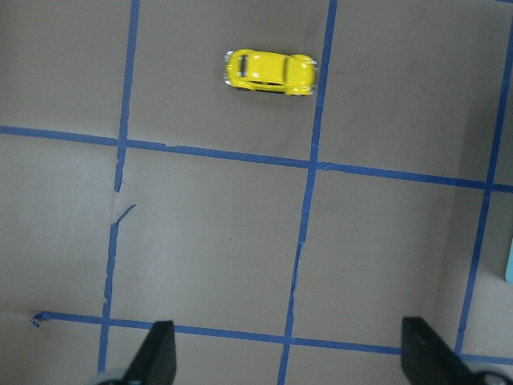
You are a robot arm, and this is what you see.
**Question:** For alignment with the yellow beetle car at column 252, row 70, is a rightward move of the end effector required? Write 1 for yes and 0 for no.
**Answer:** 0

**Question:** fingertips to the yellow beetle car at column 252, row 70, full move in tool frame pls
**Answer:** 2.0 cm left, then 17.8 cm up, then 30.1 cm forward

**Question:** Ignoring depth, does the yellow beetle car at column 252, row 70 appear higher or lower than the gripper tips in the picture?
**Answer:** higher

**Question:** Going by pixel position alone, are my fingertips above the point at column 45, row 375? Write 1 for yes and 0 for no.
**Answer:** 1

